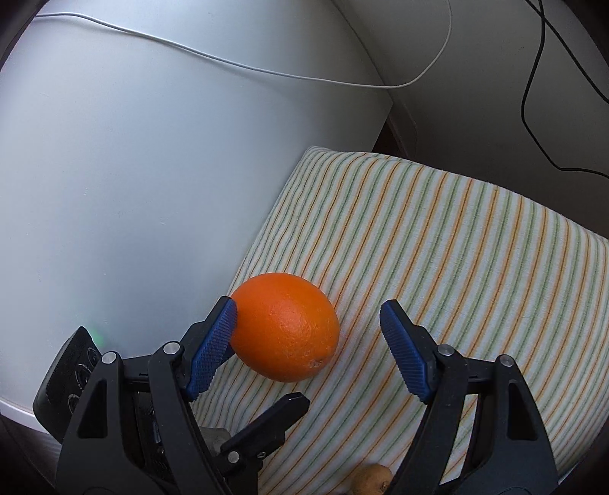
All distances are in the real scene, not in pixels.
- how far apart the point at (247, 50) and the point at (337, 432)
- 0.300 metres
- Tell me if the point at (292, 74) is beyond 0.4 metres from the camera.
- nope
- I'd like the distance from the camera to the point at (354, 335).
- 0.133 metres
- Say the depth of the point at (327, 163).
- 0.194 metres
